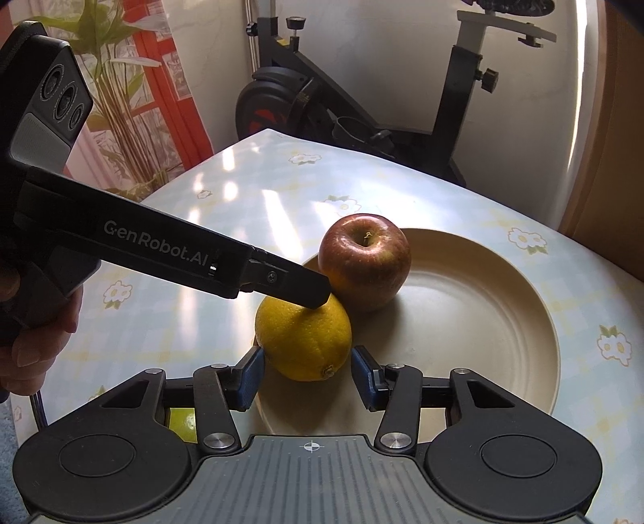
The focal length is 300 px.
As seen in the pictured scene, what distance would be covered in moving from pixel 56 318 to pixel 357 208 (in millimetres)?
281

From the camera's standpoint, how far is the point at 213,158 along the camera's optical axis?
47.8 cm

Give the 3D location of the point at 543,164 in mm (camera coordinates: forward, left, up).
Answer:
(639, -698, 352)

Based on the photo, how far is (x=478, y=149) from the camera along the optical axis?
77.3cm

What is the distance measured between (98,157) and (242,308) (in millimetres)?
653

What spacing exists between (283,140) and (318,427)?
0.463 m

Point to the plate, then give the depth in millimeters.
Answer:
(483, 306), 191 millimeters

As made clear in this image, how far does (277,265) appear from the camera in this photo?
125 mm

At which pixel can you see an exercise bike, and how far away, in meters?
(339, 98), 0.694 meters

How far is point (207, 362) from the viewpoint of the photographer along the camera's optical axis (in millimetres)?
214

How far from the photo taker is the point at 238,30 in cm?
89.2

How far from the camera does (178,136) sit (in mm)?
699

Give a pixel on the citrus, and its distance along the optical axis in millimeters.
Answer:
[304,339], 132 millimeters

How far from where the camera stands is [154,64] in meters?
0.539

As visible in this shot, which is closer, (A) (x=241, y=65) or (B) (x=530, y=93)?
(B) (x=530, y=93)

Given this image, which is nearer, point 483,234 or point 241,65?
point 483,234

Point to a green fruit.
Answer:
[183, 421]

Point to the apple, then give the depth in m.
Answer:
(364, 259), 0.175 m

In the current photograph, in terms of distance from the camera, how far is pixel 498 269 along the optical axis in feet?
0.623

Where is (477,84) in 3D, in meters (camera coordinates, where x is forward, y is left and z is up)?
(0.624, -0.487, 0.574)

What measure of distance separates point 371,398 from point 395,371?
1.2 cm

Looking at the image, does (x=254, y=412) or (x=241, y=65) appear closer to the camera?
(x=254, y=412)
